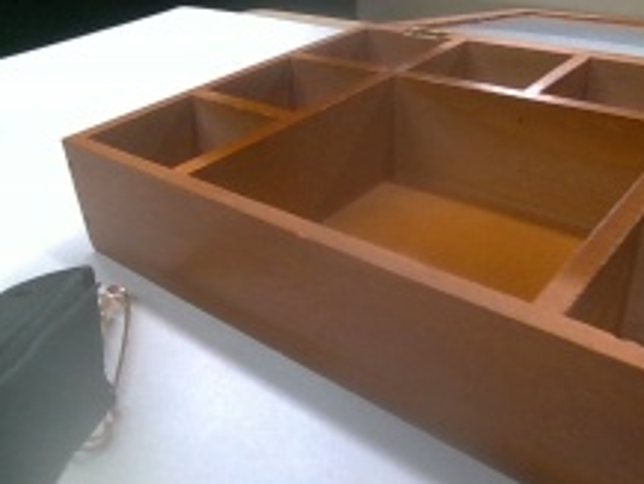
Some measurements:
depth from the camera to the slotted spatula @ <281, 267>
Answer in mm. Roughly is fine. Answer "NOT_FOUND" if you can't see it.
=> NOT_FOUND
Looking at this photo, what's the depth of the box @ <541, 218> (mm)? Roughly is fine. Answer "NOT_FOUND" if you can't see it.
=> approximately 262 millimeters
